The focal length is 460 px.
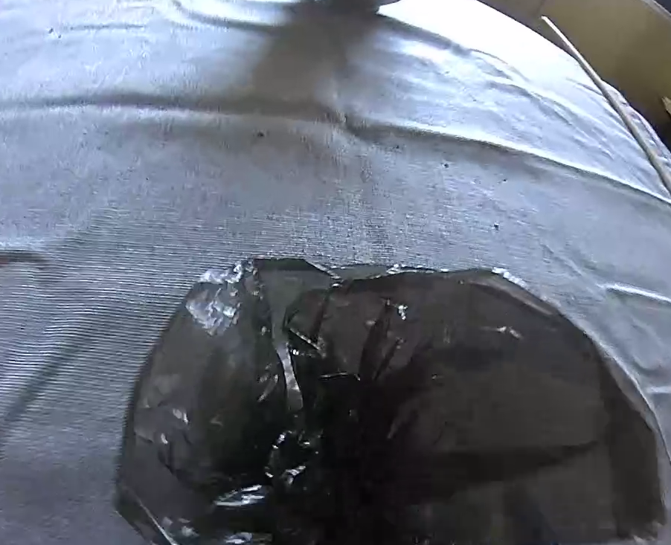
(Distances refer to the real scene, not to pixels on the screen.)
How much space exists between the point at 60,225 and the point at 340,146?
0.146 meters

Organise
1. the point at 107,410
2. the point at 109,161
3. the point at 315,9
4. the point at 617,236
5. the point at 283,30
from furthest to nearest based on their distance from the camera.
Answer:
the point at 315,9 → the point at 283,30 → the point at 617,236 → the point at 109,161 → the point at 107,410

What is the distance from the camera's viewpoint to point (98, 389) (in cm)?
13.9

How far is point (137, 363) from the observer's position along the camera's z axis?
0.486 feet

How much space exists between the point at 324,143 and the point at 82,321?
15.1 centimetres

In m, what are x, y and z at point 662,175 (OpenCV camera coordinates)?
(0.328, -0.118, 0.376)

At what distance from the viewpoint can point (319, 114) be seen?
0.836ft

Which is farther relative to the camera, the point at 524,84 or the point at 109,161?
the point at 524,84

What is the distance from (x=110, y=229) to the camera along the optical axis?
178 millimetres

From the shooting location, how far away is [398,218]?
0.220 meters

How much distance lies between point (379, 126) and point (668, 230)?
26.2cm

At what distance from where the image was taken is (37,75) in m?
0.233

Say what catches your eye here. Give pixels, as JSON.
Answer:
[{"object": "crinkled black plastic bag", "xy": [373, 417]}]

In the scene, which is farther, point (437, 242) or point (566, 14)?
point (566, 14)

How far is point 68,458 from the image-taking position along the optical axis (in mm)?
123

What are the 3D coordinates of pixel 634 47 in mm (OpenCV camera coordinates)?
(897, -771, 1090)

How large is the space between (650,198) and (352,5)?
0.320m

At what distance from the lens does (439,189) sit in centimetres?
24.2
